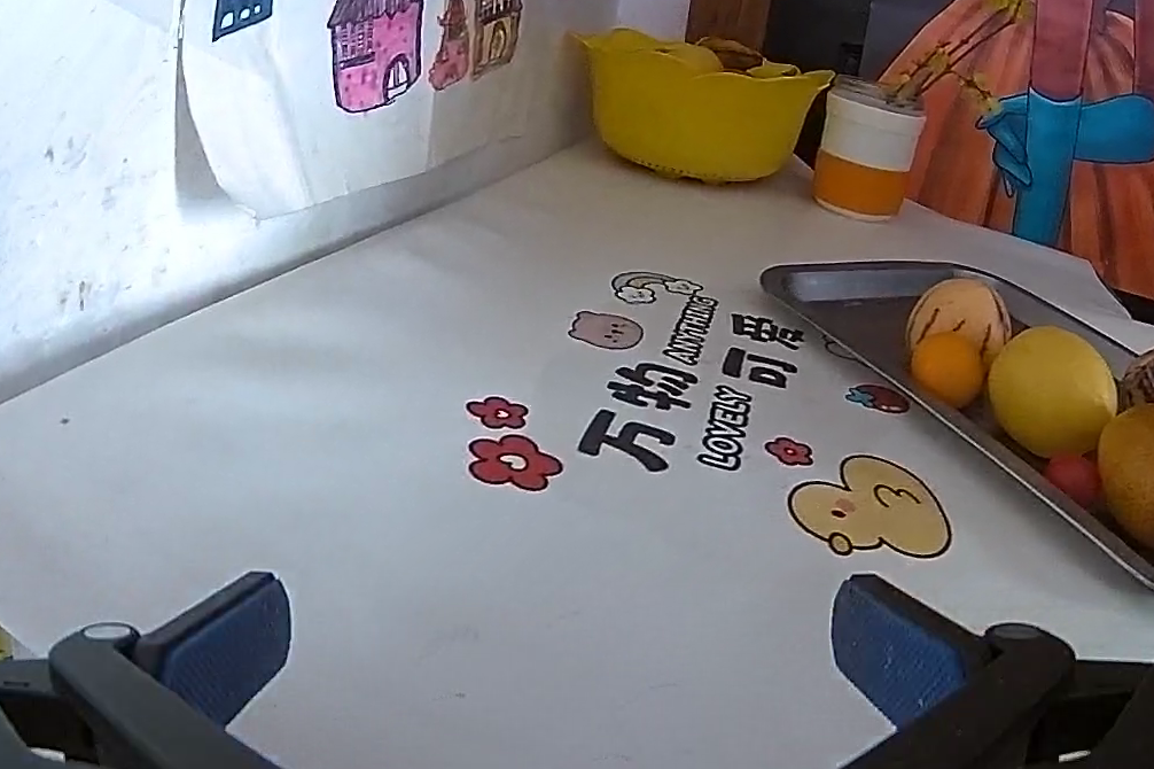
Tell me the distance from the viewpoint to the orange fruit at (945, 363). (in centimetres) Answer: 34.2cm
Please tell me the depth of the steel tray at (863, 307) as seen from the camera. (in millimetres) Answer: 460mm
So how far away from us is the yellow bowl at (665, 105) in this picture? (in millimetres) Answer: 606mm
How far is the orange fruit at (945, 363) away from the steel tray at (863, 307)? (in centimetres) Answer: 12.2cm
